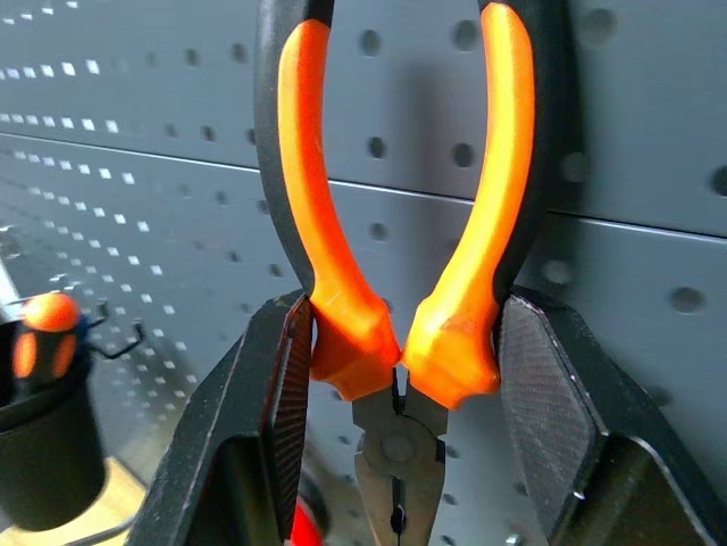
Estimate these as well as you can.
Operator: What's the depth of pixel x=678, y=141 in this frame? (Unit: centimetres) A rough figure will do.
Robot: About 8 centimetres.
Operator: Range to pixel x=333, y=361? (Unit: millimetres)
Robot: 91 millimetres or so.
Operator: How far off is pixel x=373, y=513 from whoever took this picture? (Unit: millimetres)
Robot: Somewhere near 105 millimetres.
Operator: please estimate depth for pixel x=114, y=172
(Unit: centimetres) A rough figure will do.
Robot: I'd estimate 21 centimetres.
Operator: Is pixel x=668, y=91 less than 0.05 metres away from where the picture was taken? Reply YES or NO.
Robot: NO
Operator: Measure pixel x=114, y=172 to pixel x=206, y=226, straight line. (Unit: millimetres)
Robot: ~68 millimetres
